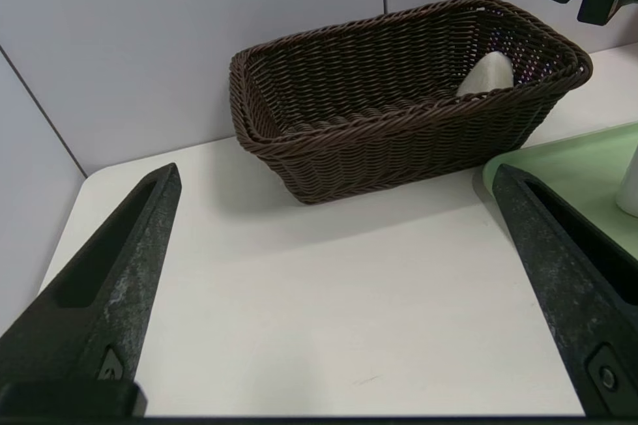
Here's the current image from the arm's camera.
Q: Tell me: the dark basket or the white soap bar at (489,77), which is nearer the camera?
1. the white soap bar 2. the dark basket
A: 1. the white soap bar
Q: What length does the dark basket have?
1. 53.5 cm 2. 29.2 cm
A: 2. 29.2 cm
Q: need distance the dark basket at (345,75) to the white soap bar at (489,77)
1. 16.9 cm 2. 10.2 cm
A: 1. 16.9 cm
